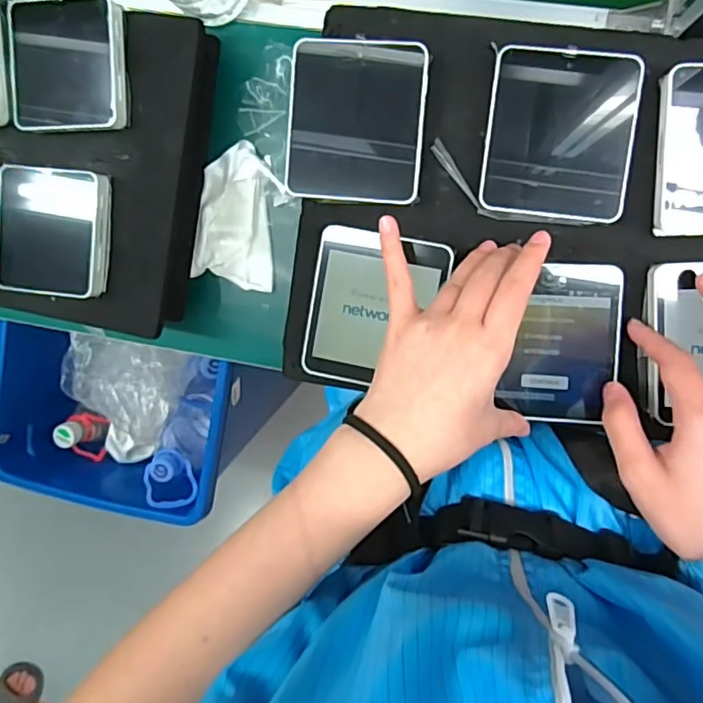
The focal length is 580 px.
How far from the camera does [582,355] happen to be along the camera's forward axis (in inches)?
13.59

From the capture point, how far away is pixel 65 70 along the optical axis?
0.436 m

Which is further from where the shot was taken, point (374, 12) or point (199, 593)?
point (374, 12)

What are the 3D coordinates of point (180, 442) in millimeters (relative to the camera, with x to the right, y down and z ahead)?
(-250, 129, 893)

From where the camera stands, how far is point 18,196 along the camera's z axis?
4.800ft

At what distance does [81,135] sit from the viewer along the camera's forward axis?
453 mm

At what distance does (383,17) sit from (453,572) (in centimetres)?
32.2

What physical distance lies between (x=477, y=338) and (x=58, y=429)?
73.7 centimetres

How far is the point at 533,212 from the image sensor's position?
0.336 m

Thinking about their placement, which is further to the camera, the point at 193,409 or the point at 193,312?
the point at 193,409

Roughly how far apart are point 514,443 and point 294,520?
160 mm

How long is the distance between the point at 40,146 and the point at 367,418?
359 millimetres

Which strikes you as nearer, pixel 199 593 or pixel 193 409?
pixel 199 593

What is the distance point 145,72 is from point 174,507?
1.819 ft

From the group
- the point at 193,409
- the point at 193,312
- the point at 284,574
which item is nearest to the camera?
the point at 284,574

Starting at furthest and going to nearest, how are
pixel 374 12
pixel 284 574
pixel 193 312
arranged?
pixel 193 312 > pixel 374 12 > pixel 284 574

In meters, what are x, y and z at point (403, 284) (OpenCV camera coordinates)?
(0.029, -0.038, 0.318)

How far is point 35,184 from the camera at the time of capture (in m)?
1.480

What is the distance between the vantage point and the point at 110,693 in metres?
0.286

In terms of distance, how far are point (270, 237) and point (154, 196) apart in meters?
0.103

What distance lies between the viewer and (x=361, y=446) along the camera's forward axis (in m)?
0.295

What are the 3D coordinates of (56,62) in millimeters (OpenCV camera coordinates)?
(-225, -222, 435)

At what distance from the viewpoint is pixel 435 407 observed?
0.970 feet
